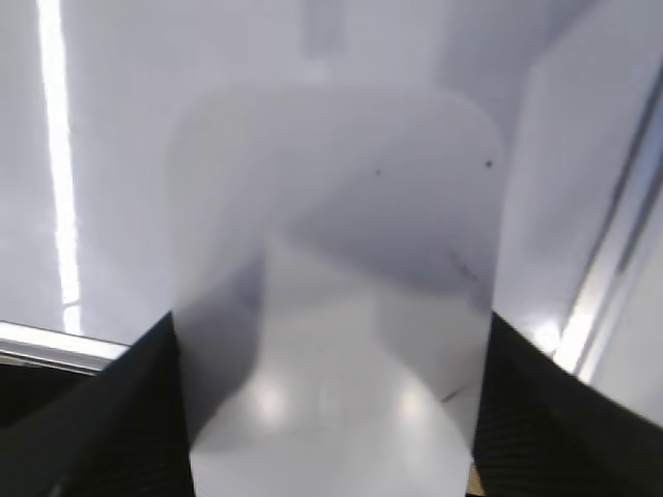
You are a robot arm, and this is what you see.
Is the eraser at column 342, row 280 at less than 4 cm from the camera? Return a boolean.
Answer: False
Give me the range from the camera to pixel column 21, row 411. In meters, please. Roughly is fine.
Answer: 0.27 m.
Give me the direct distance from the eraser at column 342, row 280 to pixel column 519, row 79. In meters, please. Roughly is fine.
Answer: 0.12 m.
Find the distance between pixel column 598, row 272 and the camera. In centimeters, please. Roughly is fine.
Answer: 21 cm.
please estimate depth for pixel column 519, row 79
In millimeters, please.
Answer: 180 mm.
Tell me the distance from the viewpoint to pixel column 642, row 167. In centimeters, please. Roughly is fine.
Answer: 19 cm.
